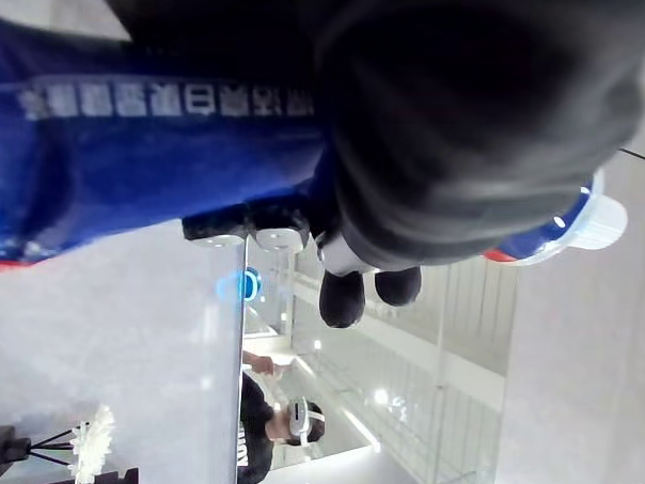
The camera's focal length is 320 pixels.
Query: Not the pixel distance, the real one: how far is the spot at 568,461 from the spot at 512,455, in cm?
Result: About 12.0 cm.
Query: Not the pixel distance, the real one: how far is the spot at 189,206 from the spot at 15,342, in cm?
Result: About 41.7 cm.
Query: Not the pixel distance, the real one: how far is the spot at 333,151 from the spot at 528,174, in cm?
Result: About 3.9 cm.
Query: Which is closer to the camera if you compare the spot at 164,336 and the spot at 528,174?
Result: The spot at 528,174.
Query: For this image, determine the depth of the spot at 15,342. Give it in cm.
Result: About 34.8 cm.
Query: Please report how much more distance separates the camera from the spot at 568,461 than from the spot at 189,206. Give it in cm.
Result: About 63.8 cm.
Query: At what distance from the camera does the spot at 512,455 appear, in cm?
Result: About 76.5 cm.
